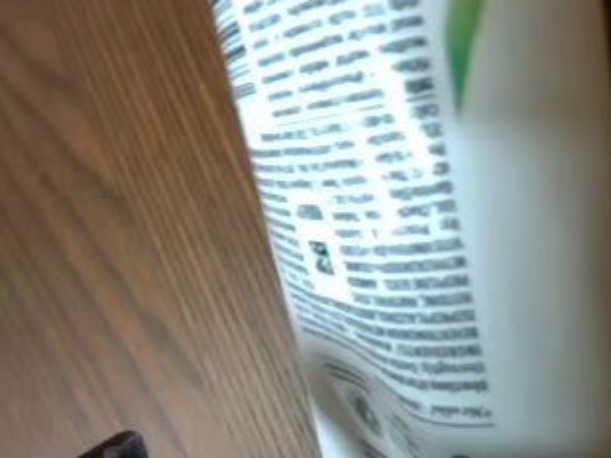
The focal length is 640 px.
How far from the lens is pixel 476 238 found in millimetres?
62

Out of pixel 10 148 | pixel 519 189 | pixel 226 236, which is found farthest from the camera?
pixel 10 148

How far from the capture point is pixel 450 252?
6.3cm

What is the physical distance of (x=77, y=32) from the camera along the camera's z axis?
166mm

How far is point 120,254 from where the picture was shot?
0.170 metres

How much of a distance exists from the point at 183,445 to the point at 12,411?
8.5 centimetres

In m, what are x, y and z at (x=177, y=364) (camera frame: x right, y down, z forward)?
(-0.030, 0.033, 0.163)

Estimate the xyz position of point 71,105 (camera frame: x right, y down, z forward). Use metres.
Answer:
(-0.058, -0.031, 0.173)

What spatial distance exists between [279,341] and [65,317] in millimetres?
82

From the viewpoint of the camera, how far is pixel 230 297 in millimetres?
146

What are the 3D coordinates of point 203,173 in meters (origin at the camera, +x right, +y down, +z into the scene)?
(-0.022, -0.012, 0.145)

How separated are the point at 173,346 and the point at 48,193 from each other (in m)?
0.059

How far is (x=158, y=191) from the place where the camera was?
0.156 m

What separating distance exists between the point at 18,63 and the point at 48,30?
0.058 feet

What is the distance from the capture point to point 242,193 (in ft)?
0.453

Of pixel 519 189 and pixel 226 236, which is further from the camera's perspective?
pixel 226 236

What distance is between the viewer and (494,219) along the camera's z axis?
61 mm

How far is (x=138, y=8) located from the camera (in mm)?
150

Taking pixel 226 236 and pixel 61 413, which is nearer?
pixel 226 236

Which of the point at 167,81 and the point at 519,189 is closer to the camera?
the point at 519,189

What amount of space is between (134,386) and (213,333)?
0.124 ft

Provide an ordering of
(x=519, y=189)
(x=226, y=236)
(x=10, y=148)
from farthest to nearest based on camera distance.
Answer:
(x=10, y=148)
(x=226, y=236)
(x=519, y=189)

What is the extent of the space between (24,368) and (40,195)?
0.059 meters
